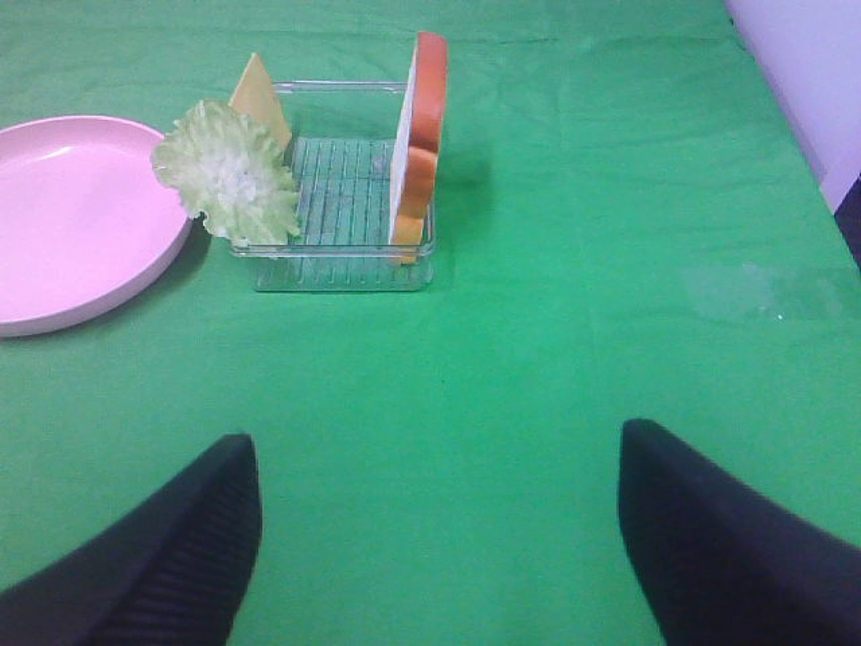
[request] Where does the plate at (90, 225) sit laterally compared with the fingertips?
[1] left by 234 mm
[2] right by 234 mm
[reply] [1] left by 234 mm
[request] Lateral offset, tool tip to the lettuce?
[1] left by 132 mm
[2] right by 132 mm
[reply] [1] left by 132 mm
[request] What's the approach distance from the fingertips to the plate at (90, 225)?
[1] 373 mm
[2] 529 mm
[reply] [1] 373 mm
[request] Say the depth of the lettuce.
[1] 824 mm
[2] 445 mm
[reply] [2] 445 mm
